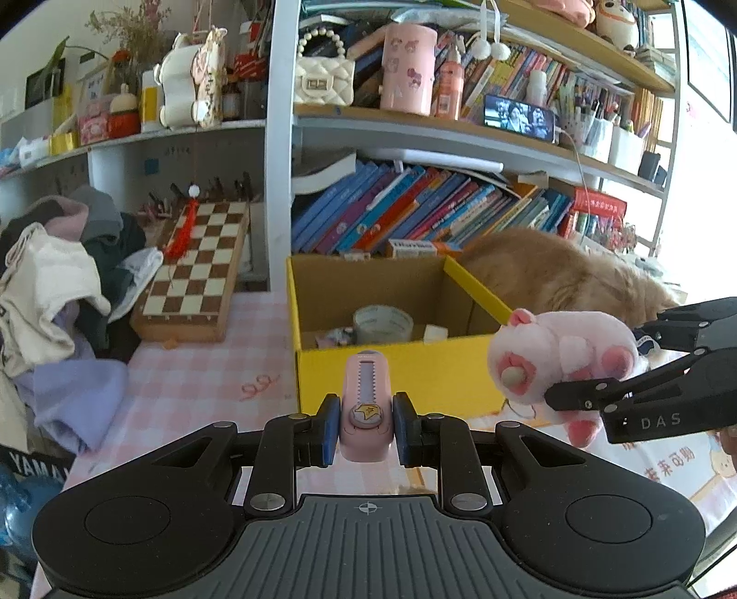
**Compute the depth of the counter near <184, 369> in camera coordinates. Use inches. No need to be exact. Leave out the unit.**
16

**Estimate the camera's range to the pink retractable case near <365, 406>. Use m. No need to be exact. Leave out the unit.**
0.12

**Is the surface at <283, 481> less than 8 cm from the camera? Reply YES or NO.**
YES.

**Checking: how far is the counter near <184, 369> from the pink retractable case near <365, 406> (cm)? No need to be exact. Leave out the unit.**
37

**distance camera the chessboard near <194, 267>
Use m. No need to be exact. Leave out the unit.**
0.47

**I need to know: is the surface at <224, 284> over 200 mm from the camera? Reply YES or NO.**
YES.

